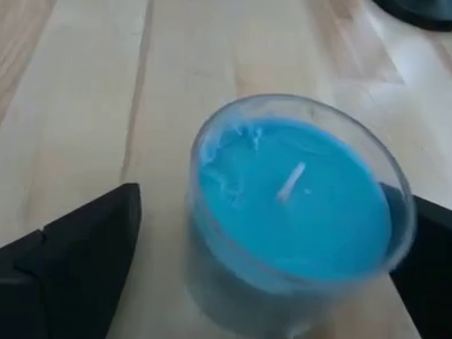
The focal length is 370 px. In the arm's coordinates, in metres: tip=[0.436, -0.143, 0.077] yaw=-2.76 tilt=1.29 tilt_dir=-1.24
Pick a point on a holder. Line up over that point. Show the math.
Holder: pixel (295, 209)
Where the gripper would land: (256, 202)
Gap right in the image ≈ 0.003 m
Gap up in the image ≈ -0.020 m
Image right, in the arm's axes = (cos(yaw), sin(yaw)) = (cos(-2.76), sin(-2.76)) = (-0.928, -0.372)
Image up, in the arm's axes = (-sin(yaw), cos(yaw)) = (0.372, -0.928)
Move = gap right × image right + gap up × image up = 0.003 × (-0.928, -0.372) + (-0.020) × (0.372, -0.928) = (-0.010, 0.017) m
Target = tip + move = (0.436, -0.143) + (-0.010, 0.017) = (0.426, -0.126) m
Distance to move = √((-0.010)² + 0.017²) = 0.01972 m
Lined up before the move (within 0.02 m)? 0.01972 < 0.02, so yes
